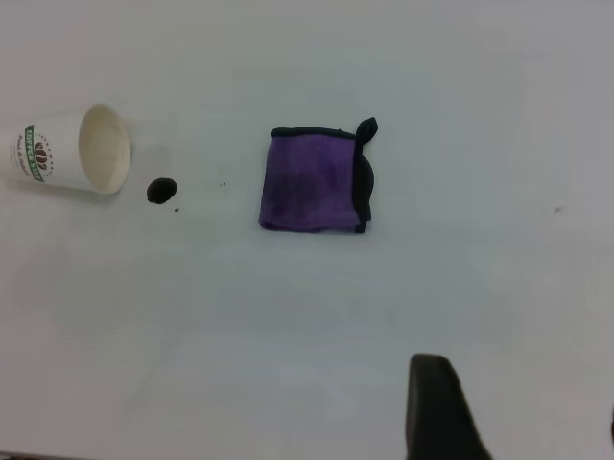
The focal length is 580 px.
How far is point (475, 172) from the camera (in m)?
0.590
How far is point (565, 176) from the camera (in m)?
0.578
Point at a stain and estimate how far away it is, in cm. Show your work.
Location: (161, 190)
Edge pixels: (147, 191), (177, 191)
Apparent size = 177 - 147 = 30 px
True size ≈ 3.1 cm
Depth = focal length × true size / apparent size = 580 × 3.1 / 30 = 59.9 cm
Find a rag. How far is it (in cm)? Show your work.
Location: (314, 181)
Edge pixels: (265, 169), (374, 177)
Apparent size = √((374 - 265)² + (177 - 169)²) = 109 px
True size ≈ 11.1 cm
Depth = focal length × true size / apparent size = 580 × 11.1 / 109 = 59.1 cm
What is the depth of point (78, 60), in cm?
72.7
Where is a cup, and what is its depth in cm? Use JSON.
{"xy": [72, 149], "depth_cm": 56.0}
